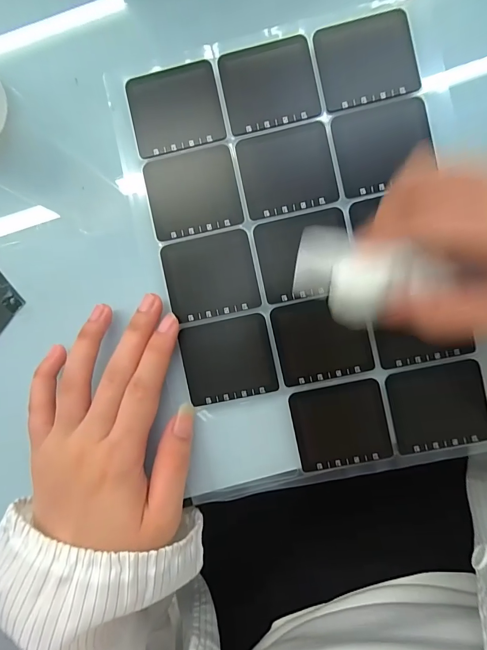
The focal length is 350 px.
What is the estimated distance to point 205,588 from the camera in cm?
34.5

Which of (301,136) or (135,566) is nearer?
(135,566)

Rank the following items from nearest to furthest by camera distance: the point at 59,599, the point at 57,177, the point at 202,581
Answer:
the point at 59,599
the point at 57,177
the point at 202,581

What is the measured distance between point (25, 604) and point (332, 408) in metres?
0.191

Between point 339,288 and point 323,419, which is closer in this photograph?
point 339,288

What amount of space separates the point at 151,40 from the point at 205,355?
0.931ft

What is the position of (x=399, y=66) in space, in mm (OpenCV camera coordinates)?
(93, -154, 211)

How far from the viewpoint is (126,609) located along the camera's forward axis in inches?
7.11

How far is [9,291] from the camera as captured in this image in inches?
9.14

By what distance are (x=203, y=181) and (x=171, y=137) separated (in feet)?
0.112

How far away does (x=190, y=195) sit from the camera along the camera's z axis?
0.221 meters

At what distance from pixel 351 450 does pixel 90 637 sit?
6.91 inches

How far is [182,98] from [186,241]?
89mm

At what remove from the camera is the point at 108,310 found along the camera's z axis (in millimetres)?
219

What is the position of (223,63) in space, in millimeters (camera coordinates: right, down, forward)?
(-12, -161, 216)

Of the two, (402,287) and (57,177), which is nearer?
(402,287)

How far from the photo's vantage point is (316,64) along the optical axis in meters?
0.213

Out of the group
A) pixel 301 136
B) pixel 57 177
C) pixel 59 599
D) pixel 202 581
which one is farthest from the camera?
pixel 202 581

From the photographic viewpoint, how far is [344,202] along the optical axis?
0.214 m

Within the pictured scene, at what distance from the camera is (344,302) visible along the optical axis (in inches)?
7.64

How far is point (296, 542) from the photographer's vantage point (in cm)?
35.2

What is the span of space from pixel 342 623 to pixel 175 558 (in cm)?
16.2

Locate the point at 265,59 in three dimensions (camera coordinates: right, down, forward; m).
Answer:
(0.013, -0.161, 0.214)
